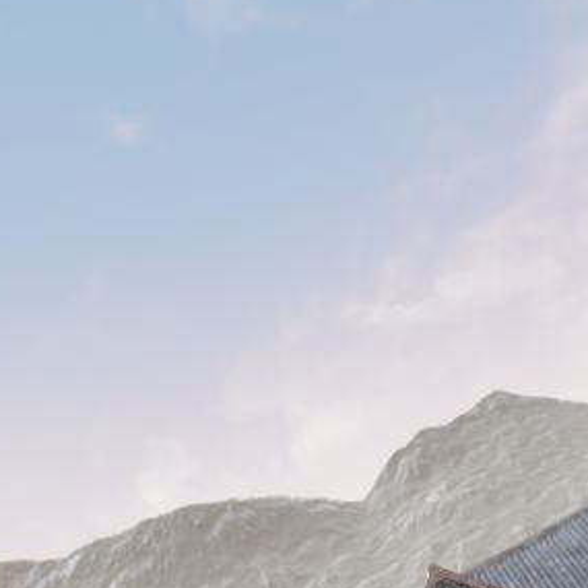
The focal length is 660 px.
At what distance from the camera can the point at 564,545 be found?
17236mm

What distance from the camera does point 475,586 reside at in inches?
428

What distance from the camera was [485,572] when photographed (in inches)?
698

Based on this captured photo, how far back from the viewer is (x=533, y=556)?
686 inches
